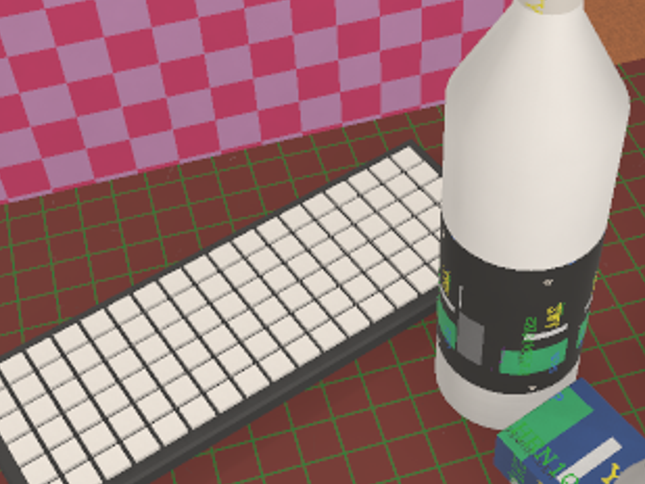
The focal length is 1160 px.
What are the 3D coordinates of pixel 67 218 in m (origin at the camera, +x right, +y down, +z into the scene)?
(-0.181, -0.017, 0.833)

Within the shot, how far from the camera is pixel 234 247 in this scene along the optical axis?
2.587ft

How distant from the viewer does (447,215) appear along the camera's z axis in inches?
23.51

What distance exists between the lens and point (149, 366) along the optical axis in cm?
72.6

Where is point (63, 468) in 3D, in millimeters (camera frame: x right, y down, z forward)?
(-150, 132, 683)

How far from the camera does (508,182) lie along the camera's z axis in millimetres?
538

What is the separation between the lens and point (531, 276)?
23.09 inches

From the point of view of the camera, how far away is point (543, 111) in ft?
1.689

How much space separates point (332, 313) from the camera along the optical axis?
744 millimetres

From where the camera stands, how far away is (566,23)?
499 millimetres

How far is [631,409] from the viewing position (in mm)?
706

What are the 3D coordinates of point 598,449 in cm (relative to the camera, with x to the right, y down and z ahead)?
(15.5, 11.7, 65.0)
